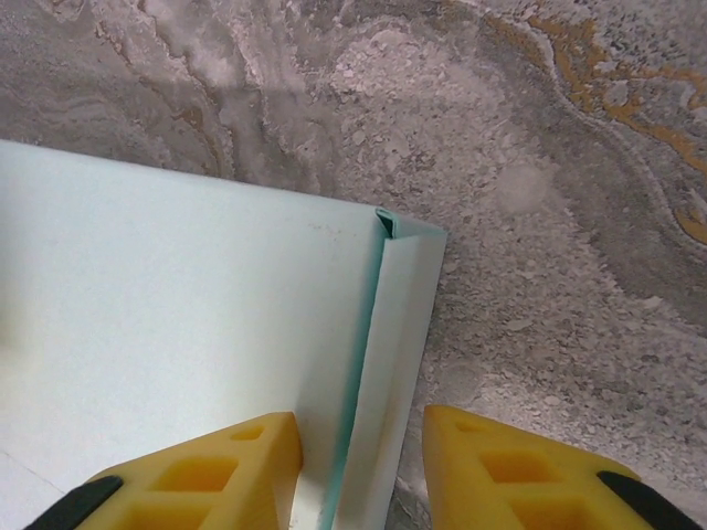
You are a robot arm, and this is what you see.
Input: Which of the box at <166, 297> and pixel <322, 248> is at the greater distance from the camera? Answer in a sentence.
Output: Between the box at <166, 297> and pixel <322, 248>, the more distant from the lens is the box at <166, 297>.
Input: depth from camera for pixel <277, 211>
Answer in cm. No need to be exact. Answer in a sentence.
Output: Pixel <277, 211> sits 9 cm from the camera.
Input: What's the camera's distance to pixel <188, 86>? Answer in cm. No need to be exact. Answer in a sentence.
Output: Pixel <188, 86> has a depth from the camera of 15 cm.
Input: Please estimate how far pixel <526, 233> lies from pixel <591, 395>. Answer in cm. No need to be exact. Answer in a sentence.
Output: The real-world distance between pixel <526, 233> and pixel <591, 395> is approximately 4 cm.
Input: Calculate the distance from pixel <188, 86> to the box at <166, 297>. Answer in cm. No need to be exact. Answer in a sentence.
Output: The real-world distance between pixel <188, 86> and the box at <166, 297> is approximately 8 cm.
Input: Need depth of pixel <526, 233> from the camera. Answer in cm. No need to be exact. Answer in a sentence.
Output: From where the picture was taken, pixel <526, 233> is about 11 cm away.
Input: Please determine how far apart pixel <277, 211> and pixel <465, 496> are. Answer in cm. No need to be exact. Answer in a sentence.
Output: Pixel <465, 496> lies at a distance from pixel <277, 211> of about 6 cm.
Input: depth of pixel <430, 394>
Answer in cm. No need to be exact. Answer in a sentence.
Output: Pixel <430, 394> has a depth from the camera of 12 cm.
